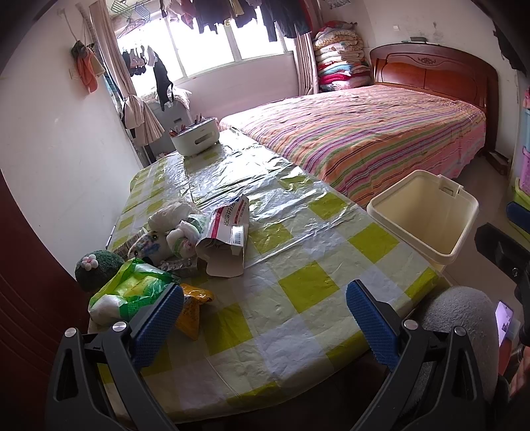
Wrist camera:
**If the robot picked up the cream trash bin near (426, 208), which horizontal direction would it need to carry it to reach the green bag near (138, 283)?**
left

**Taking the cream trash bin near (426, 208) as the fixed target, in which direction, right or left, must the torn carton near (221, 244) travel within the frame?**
right

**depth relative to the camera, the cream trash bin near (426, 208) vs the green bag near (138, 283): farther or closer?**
farther

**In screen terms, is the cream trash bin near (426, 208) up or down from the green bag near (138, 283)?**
up

